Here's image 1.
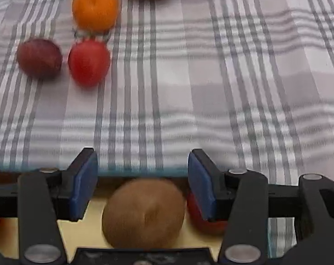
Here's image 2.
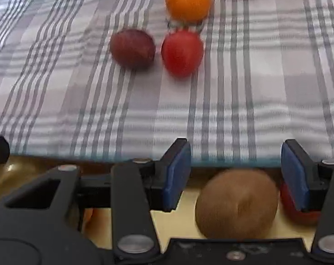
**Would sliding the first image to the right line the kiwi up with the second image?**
yes

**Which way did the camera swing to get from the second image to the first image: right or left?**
right

